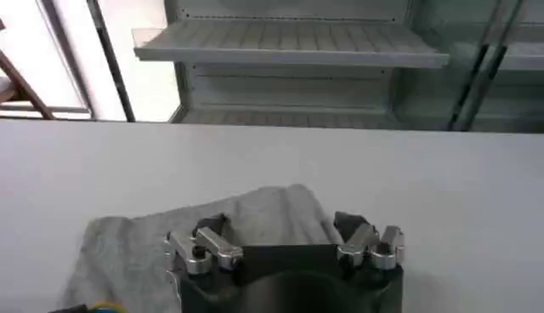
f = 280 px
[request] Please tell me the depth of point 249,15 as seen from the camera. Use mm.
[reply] 1074 millimeters
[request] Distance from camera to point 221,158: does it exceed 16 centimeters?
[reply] yes
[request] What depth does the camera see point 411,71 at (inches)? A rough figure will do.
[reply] 42 inches
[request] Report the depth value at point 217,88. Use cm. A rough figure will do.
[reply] 127 centimeters
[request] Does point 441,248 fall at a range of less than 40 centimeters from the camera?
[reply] yes
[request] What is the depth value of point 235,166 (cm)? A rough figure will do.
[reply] 26 centimeters
